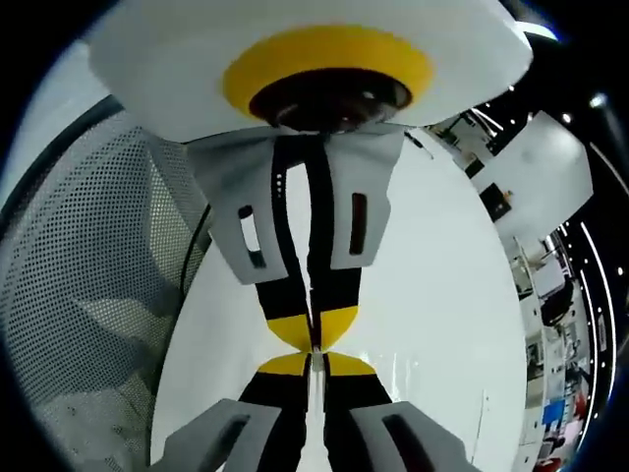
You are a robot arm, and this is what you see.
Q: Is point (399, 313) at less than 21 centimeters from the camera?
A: No.
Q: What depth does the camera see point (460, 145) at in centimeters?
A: Approximately 359.3 centimeters.
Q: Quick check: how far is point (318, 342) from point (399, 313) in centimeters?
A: Approximately 20.6 centimeters.
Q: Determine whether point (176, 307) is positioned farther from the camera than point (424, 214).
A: No.
